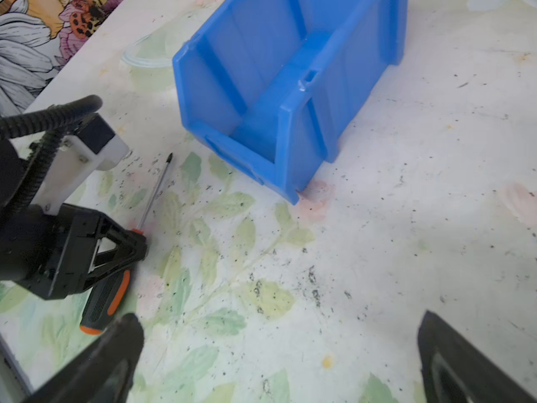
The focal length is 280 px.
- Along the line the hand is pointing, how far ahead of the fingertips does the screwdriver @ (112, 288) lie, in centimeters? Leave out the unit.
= 14.2
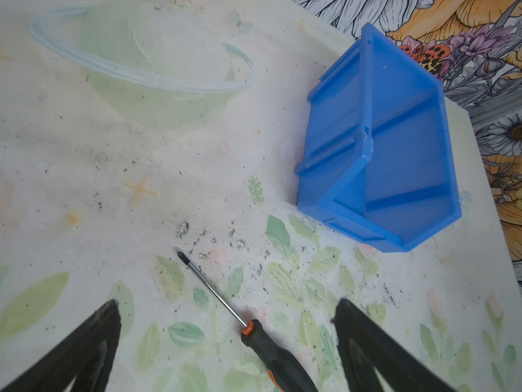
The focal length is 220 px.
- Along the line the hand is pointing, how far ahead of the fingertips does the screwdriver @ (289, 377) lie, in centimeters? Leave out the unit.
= 5.2
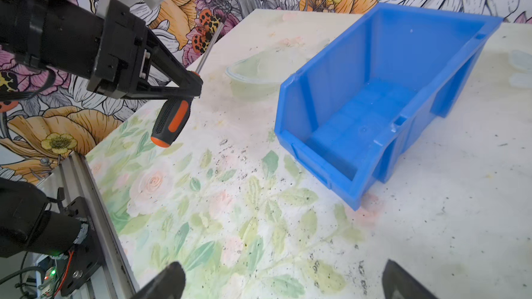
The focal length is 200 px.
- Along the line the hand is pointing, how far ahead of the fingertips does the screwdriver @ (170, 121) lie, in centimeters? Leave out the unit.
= 17.1
